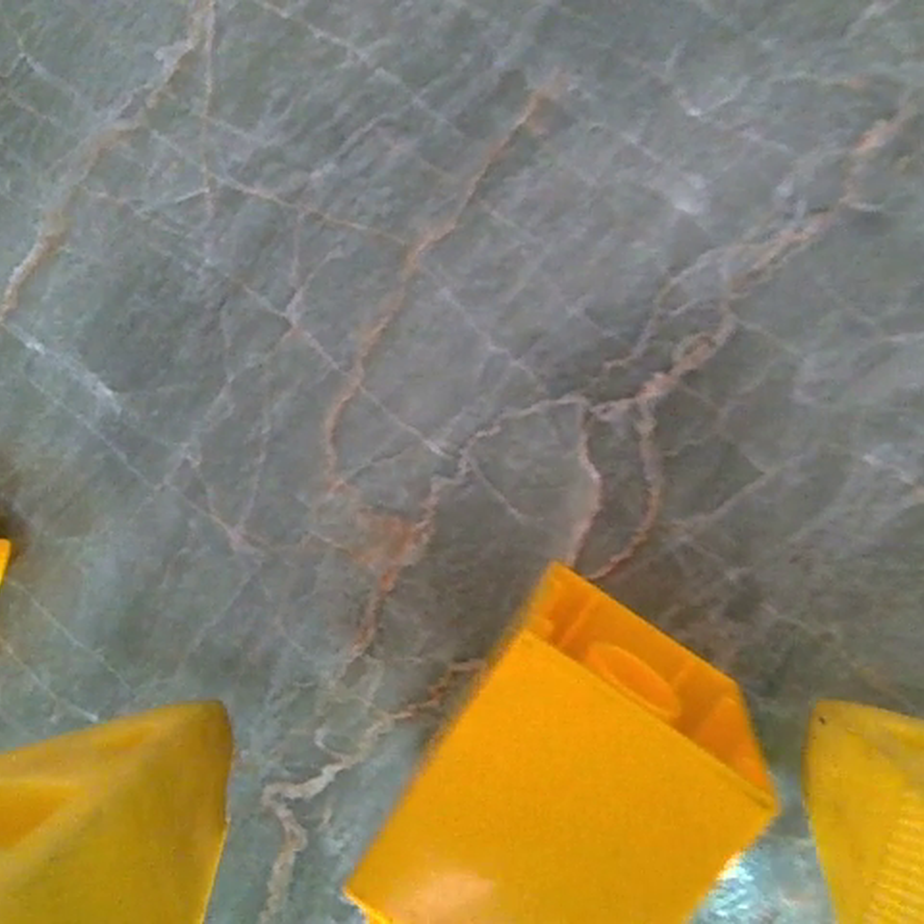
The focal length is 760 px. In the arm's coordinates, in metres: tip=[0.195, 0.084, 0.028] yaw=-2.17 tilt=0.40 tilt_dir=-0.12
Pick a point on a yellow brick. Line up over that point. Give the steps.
Yellow brick: pixel (557, 790)
Going straight down, the gripper lands at: (519, 738)
Offset right in the picture: about 0.007 m
Offset up in the picture: about 0.001 m
Picture right, in the arm's axes = (cos(yaw), sin(yaw)) = (cos(-2.17), sin(-2.17)) = (-0.564, -0.826)
Picture up, in the arm's axes = (-sin(yaw), cos(yaw)) = (0.826, -0.564)
Move = offset right * picture right + offset up * picture up = 0.007 * (-0.564, -0.826) + 0.001 * (0.826, -0.564) = (-0.003, -0.006) m
Goal = tip + move = (0.195, 0.084) + (-0.003, -0.006) = (0.192, 0.078) m
Distance to move = sqrt((-0.003)^2 + (-0.006)^2) = 0.007 m
Already lined up (within 0.02 m)? 0.007 < 0.02, so yes
